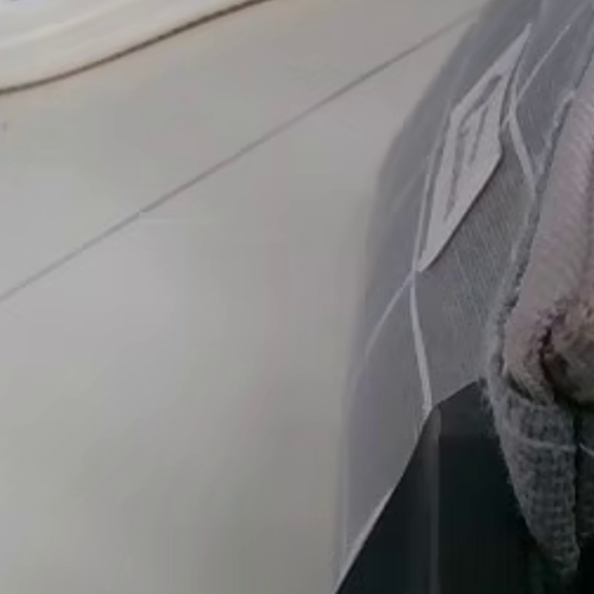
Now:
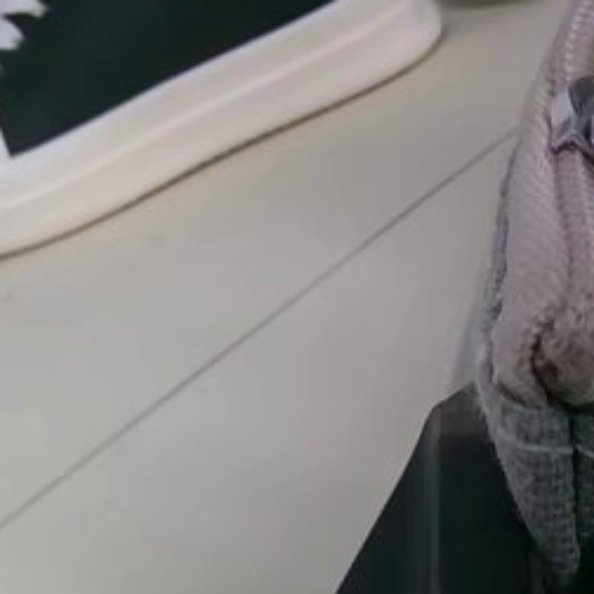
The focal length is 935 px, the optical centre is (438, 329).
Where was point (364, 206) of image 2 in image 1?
[329, 70]
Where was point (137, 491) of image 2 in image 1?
[114, 281]
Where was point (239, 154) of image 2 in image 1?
[224, 17]
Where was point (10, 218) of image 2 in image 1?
[11, 55]
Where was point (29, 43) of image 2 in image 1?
out of view
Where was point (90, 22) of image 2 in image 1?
out of view
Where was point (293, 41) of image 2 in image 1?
out of view
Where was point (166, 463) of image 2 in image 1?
[139, 262]
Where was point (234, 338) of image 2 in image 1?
[205, 170]
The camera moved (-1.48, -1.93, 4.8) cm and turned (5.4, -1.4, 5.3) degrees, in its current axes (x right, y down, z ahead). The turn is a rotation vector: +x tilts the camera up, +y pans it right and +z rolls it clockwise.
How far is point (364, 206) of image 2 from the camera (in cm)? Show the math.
Match in image 1: (329, 70)
Lens distortion: small
Corrected for the turn = (329, 70) rotated by (-5.4, 1.4, -5.3) degrees = (335, 173)
Disparity in y = 173 - 206 = -33 px
Pixels from centre = 173 - 329 = -156 px
Depth = (focal length * move down - pixels from centre * move ahead) / disparity = (935 * (-1.93) - (-156) * 4.8) / (-33) = (-1804.55 - (-748.8)) / (-33) = -1055.75 / (-33) = 32.0 cm
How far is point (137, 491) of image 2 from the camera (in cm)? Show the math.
Match in image 1: (114, 281)
Lens distortion: small
Corrected for the turn = (114, 281) rotated by (-5.4, 1.4, -5.3) degrees = (140, 398)
Disparity in y = 398 - 491 = -93 px
Pixels from centre = 398 - 329 = 69 px
Depth = (focal length * move down - pixels from centre * move ahead) / disparity = (935 * (-1.93) - 69 * 4.8) / (-93) = (-1804.55 - 331.2) / (-93) = -2135.75 / (-93) = 23.0 cm
